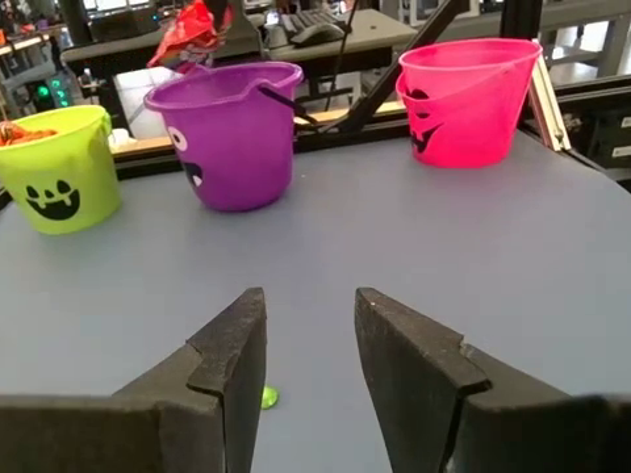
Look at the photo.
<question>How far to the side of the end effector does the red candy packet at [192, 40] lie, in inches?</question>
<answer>Left: 3.1 inches</answer>
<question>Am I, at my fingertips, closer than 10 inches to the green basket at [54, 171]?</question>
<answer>No</answer>
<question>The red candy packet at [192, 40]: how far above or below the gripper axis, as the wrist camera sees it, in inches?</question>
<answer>Up: 3.6 inches</answer>
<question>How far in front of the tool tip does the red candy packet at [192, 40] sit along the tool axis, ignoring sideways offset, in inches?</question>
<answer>Around 11.7 inches</answer>
